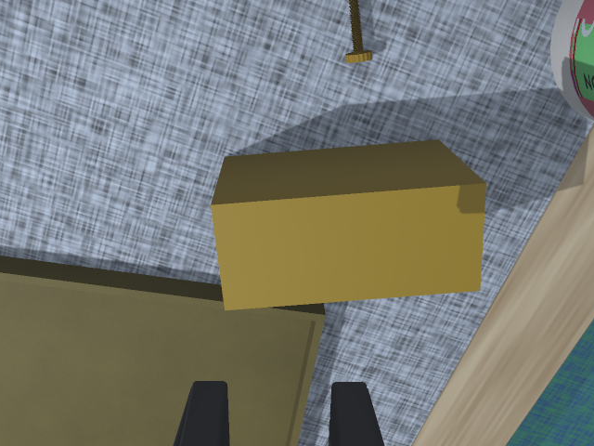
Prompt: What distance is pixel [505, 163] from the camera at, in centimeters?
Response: 23.2

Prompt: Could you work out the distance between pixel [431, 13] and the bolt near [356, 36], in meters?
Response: 0.029

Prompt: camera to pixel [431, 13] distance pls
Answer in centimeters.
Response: 20.9

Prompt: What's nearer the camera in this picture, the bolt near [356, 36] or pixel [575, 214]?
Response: bolt near [356, 36]

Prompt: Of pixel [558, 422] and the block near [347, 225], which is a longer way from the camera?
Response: pixel [558, 422]

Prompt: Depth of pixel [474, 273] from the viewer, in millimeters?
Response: 188

